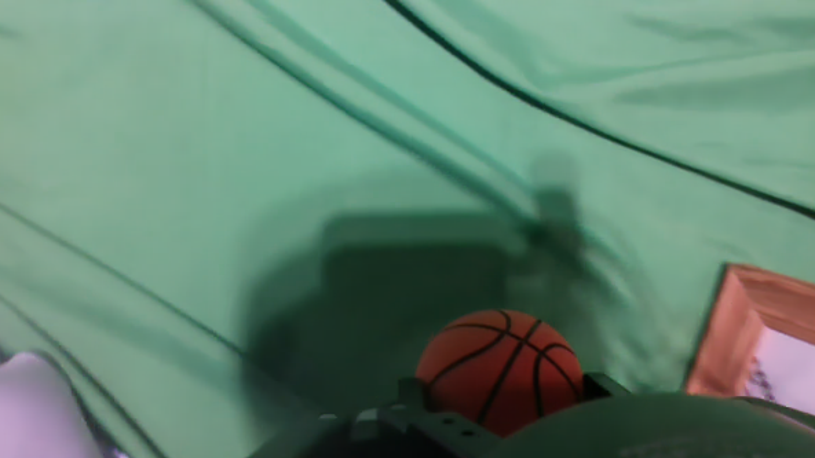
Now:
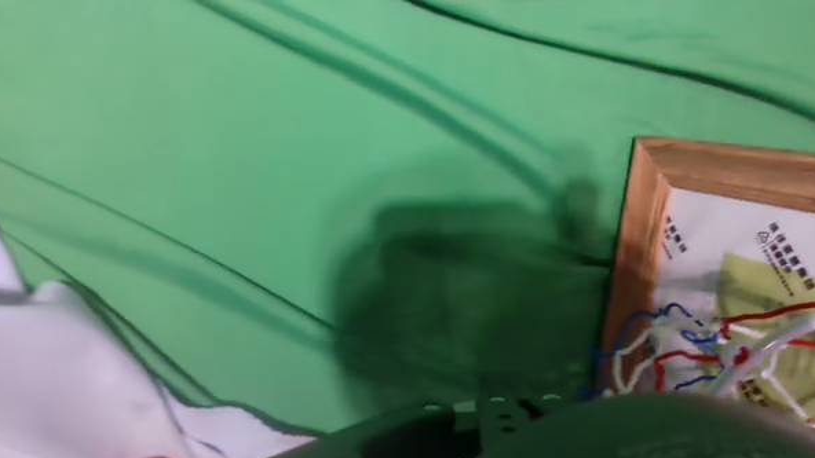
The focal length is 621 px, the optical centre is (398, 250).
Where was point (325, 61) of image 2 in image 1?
[399, 136]
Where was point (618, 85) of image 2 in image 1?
[716, 204]
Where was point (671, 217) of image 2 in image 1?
[759, 360]
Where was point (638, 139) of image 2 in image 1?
[731, 267]
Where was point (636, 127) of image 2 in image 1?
[728, 252]
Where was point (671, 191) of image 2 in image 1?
[764, 332]
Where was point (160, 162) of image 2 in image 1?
[187, 227]
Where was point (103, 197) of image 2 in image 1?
[113, 259]
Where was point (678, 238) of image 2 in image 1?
[765, 385]
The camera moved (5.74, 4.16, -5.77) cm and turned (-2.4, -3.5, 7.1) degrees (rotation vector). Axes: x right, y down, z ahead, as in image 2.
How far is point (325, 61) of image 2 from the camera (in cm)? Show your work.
Match in image 1: (399, 136)
Lens distortion: small
Corrected for the turn = (399, 136) rotated by (2.4, 3.5, -7.1) degrees = (421, 107)
Shift in x = 421 − 325 = 96 px
Pixels from centre = 421 − 398 = 23 px
Depth = (focal length × move right − pixels from centre × move ahead) / shift = (621 × 5.74 − 23 × (-5.77)) / 96 = (3564.54 − (-132.71)) / 96 = 3697.25 / 96 = 38.5 cm
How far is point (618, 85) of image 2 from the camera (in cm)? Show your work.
Match in image 1: (716, 204)
Lens distortion: small
Corrected for the turn = (716, 204) rotated by (2.4, 3.5, -7.1) degrees = (757, 133)
Shift in x = 757 − 618 = 139 px
Pixels from centre = 757 − 398 = 359 px
Depth = (focal length × move right − pixels from centre × move ahead) / shift = (621 × 5.74 − 359 × (-5.77)) / 139 = (3564.54 − (-2071.43)) / 139 = 5635.97 / 139 = 40.5 cm
